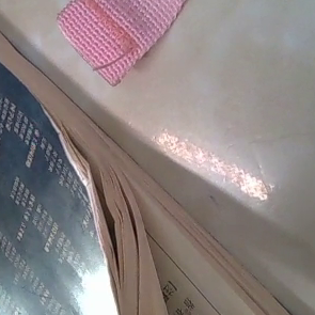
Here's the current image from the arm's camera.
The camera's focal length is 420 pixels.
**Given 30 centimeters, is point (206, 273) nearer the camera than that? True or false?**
True

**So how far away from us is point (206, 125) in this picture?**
11.2 centimeters

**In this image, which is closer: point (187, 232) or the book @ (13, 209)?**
Point (187, 232)

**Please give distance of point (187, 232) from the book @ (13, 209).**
7.3 centimeters

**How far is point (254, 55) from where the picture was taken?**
10.0 centimeters

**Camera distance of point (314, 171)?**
9.8 centimeters

